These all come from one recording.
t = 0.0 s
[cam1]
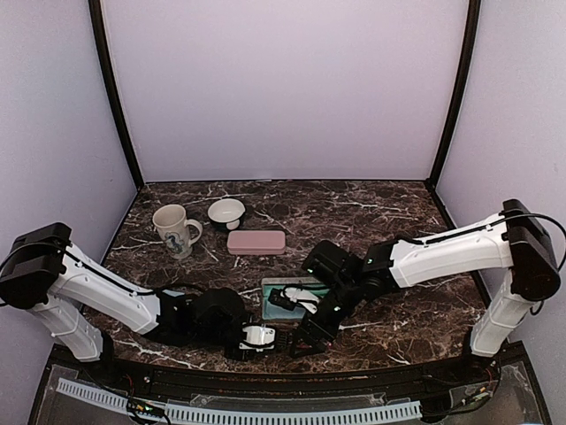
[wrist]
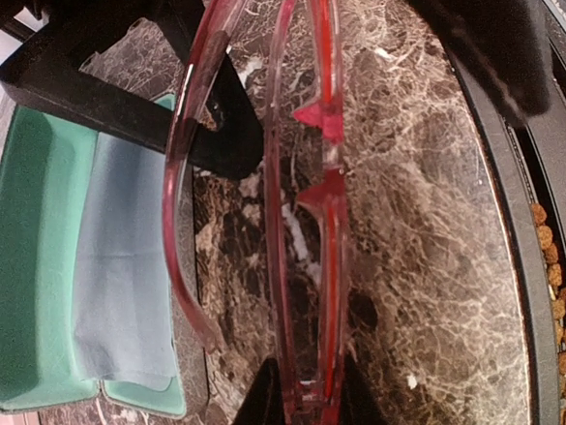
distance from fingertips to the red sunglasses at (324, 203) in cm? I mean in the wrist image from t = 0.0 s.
6.2 centimetres

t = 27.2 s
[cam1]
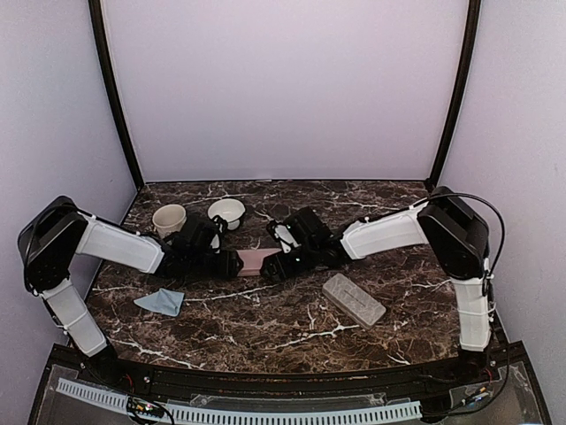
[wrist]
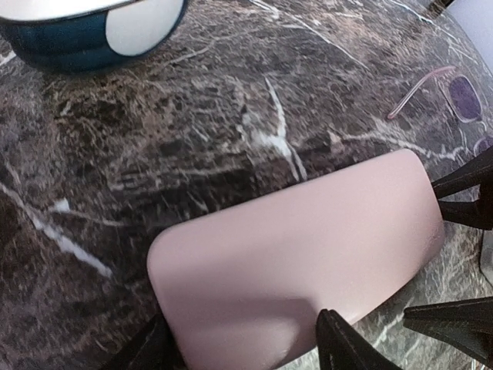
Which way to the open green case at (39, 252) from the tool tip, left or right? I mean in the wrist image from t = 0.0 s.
left

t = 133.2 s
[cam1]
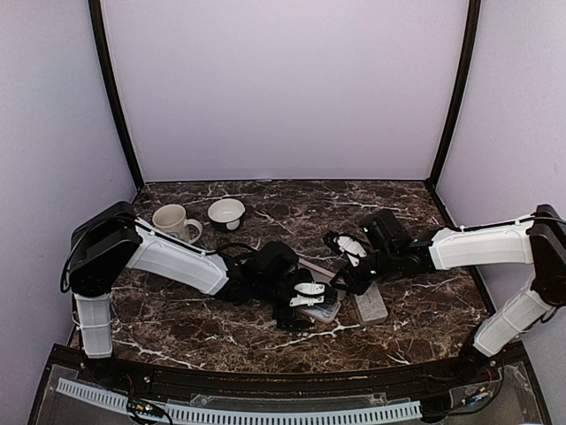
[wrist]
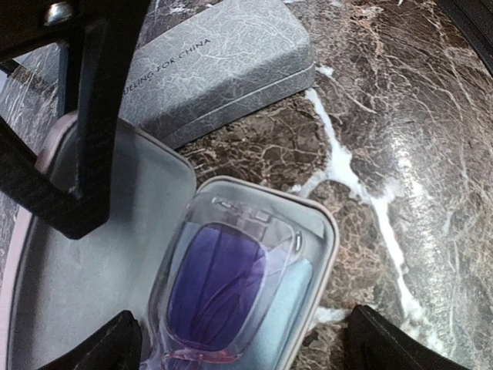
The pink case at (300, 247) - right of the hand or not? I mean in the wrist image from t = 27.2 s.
yep

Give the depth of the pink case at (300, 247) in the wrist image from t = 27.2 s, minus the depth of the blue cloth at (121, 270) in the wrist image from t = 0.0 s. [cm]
-5.4 centimetres

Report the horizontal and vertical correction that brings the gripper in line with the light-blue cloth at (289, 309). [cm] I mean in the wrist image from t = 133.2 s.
1.8 centimetres to the right, 0.1 centimetres up

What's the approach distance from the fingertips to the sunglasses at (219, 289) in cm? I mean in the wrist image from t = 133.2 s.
1.4 centimetres

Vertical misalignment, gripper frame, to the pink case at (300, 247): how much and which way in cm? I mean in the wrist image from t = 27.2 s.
2.4 centimetres up

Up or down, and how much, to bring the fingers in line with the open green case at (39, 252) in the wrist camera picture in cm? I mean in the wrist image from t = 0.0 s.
0.5 centimetres up

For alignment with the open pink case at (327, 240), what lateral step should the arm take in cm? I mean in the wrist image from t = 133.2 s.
3.4 centimetres to the right

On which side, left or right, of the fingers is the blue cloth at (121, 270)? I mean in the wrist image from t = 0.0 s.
left

